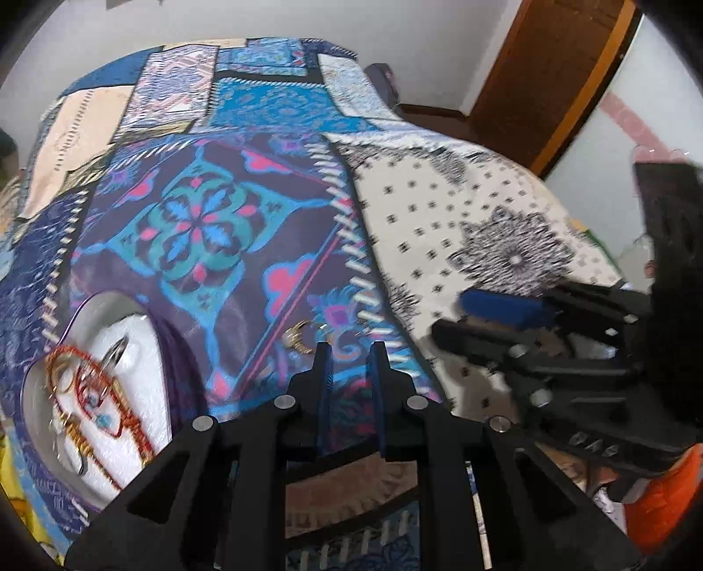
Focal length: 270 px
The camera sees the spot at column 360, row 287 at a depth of 15.9 centimeters.
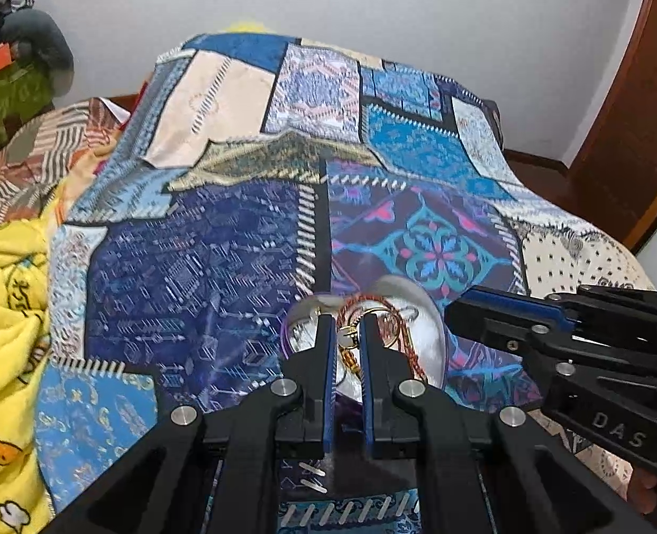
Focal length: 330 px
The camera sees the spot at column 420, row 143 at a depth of 56.2 centimeters.
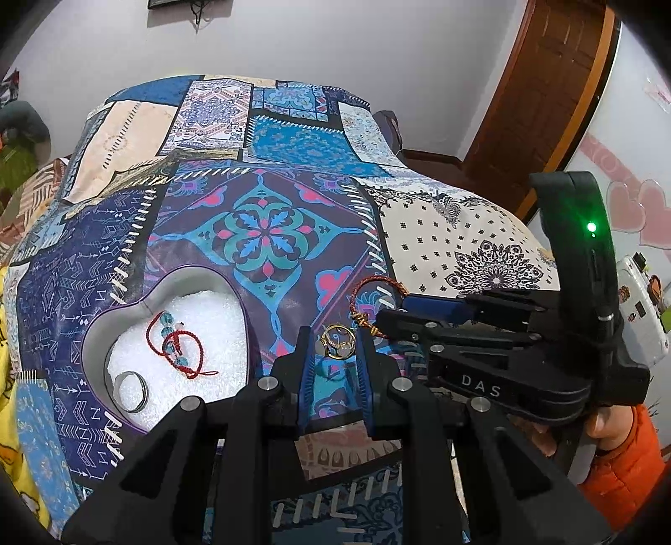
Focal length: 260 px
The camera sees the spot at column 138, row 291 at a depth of 13.6 centimeters.
